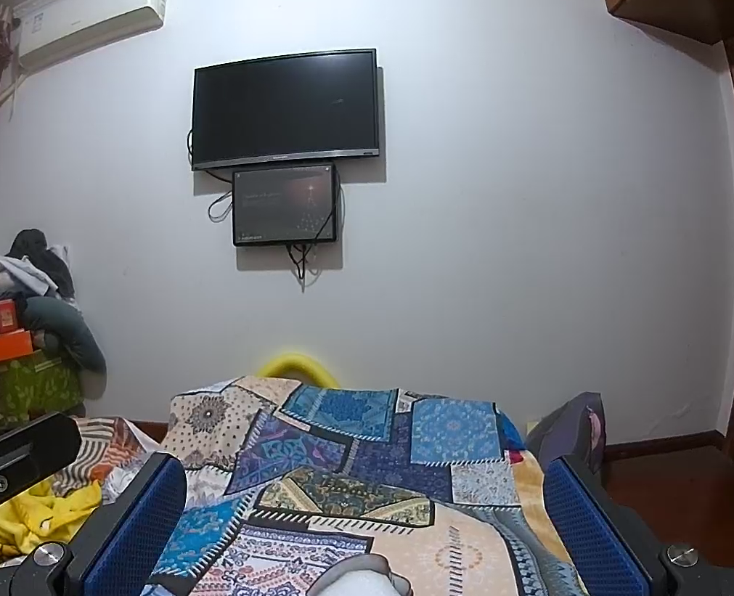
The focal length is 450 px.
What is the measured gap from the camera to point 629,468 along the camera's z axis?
1.66 meters

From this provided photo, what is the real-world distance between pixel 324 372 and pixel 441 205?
78.6 centimetres

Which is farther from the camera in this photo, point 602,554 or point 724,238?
point 724,238

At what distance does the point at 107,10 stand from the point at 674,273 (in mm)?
2791

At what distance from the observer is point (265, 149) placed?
5.211 ft

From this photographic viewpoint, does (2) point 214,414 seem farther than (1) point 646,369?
No

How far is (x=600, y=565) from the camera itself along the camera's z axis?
0.267 feet

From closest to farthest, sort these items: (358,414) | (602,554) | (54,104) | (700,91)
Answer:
(602,554) → (358,414) → (700,91) → (54,104)

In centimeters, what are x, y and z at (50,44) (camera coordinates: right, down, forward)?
(-151.5, -128.2, 151.5)

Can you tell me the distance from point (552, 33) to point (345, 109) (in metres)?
0.97

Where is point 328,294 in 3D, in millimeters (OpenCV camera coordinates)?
(-146, -14, 1710)

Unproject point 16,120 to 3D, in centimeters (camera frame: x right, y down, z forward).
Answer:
(-181.1, -98.4, 167.5)

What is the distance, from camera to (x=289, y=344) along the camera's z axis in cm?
173.6

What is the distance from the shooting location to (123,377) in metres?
1.77

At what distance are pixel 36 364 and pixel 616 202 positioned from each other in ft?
8.03

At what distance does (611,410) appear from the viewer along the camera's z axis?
172.5 centimetres

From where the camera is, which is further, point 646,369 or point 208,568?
point 646,369

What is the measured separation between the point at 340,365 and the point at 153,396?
0.85 m

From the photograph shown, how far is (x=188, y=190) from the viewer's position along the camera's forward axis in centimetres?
168.8

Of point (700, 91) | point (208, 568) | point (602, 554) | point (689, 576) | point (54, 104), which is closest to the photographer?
point (689, 576)

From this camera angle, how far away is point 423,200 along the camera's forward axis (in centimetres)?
166.0

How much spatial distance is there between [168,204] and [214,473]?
130.8 centimetres

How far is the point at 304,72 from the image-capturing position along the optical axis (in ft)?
5.10
